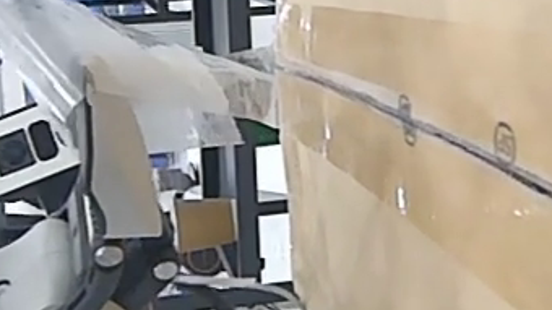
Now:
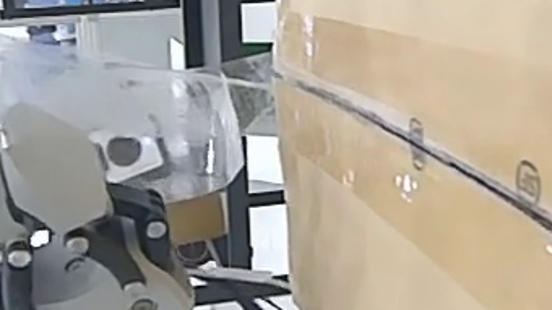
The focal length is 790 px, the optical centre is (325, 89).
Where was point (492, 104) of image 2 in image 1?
[478, 81]
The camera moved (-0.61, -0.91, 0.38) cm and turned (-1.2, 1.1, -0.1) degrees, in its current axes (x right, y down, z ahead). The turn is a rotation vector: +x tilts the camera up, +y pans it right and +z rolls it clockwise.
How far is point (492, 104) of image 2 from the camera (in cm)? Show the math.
Match in image 1: (478, 81)
Lens distortion: small
Corrected for the turn = (478, 81) rotated by (1.2, -1.1, 0.1) degrees = (462, 65)
Disparity in y = 65 - 104 = -39 px
Pixels from centre = 65 - 89 = -24 px
Depth = (focal length * move down - pixels from centre * move ahead) / disparity = (790 * (-0.91) - (-24) * 0.38) / (-39) = (-718.9 - (-9.12)) / (-39) = -709.78 / (-39) = 18.2 cm
